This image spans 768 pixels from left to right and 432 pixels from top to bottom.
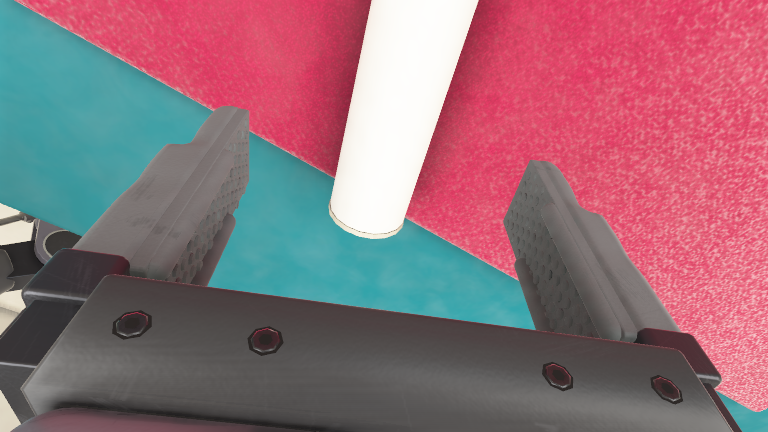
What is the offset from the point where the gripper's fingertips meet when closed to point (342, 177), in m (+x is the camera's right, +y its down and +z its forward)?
(-0.036, -0.016, 0.208)

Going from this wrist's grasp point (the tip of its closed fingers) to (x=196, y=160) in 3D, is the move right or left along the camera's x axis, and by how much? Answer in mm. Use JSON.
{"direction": "left", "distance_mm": 48}

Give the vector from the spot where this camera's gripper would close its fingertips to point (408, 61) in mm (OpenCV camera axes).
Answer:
(15, -86, 133)

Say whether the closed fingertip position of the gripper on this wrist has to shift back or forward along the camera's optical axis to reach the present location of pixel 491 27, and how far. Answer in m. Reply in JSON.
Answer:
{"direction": "forward", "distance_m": 0.187}

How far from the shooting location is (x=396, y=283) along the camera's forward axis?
1.790 feet

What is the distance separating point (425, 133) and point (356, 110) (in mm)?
55

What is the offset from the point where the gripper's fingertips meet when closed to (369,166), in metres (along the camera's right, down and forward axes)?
(-0.012, -0.022, 0.184)

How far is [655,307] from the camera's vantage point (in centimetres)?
9.7

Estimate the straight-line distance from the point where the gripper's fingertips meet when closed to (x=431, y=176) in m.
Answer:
0.275

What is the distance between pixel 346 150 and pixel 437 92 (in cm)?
8.6

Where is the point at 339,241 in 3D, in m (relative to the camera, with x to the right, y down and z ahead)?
(-0.052, 0.030, 0.503)

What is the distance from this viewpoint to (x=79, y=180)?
1.475 ft

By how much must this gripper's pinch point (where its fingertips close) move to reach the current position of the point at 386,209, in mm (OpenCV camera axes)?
(1, 11, 209)

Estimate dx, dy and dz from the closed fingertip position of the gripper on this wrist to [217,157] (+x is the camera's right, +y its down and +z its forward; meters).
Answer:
(-0.045, 0.001, -0.039)

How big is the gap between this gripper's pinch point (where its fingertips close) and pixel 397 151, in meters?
0.177

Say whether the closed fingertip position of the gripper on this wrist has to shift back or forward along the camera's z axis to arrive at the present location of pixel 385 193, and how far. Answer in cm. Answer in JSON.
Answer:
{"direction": "forward", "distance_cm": 19.7}

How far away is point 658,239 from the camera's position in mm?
475

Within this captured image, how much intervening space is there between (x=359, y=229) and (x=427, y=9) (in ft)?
0.595

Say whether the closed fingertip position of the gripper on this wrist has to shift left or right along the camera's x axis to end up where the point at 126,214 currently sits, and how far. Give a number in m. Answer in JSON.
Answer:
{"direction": "left", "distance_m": 0.054}

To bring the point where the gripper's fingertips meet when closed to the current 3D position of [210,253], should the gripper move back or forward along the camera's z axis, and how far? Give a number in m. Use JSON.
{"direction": "back", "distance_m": 0.036}
